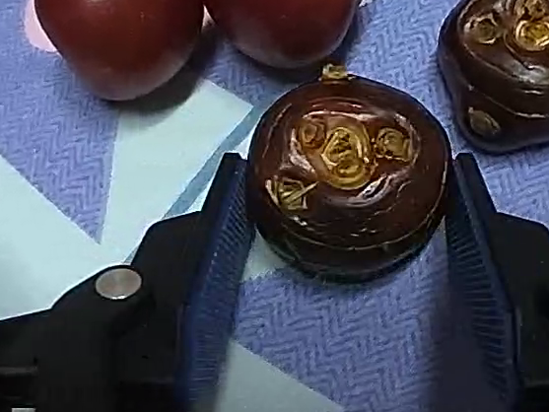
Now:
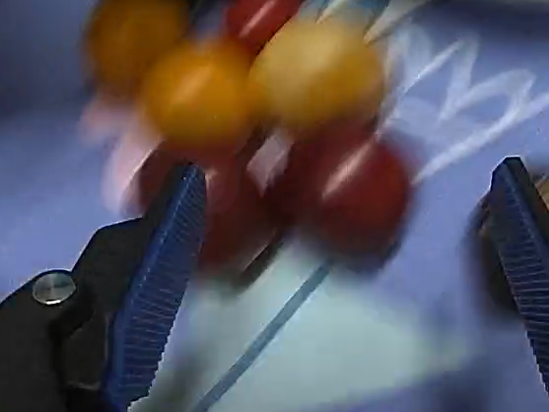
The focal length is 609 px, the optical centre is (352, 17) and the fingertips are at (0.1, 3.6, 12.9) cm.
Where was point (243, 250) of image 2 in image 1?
[165, 60]
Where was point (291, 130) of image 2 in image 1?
out of view
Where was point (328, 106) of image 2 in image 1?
out of view
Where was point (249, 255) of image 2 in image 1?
[172, 66]
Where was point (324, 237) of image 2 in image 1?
[261, 37]
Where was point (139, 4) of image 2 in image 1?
out of view
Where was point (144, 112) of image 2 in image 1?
out of view
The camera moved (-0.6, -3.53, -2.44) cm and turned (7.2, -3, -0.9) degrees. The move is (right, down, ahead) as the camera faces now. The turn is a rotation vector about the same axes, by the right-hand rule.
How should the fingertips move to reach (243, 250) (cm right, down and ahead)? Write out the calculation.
Same point in image 1: (165, 60)
Lens distortion: too large to triangulate
Estimated depth ~ 15.1 cm
Right of the camera ~ -2.9 cm
Down from the camera ~ 6.2 cm
From the fingertips = (right, down, depth) - fingertips = (-2.9, 6.2, 15.1) - (0.1, 3.6, 12.9) = (-3.0, 2.6, 2.2) cm
Between the fingers? no
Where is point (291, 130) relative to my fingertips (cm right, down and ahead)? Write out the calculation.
Same point in image 1: out of view, so can't triangulate
Estimated depth ~ 16.9 cm
Right of the camera = (x - centre x) * depth / focal length = (291 - 352) * 16.9 / 609 = -1.7 cm
Down from the camera = (y - centre y) * depth / focal length = (130 - 17) * 16.9 / 609 = 3.1 cm
From the fingertips = (right, down, depth) - fingertips = (-1.7, 3.1, 16.9) - (0.1, 3.6, 12.9) = (-1.8, -0.5, 4.0) cm
Between the fingers? no
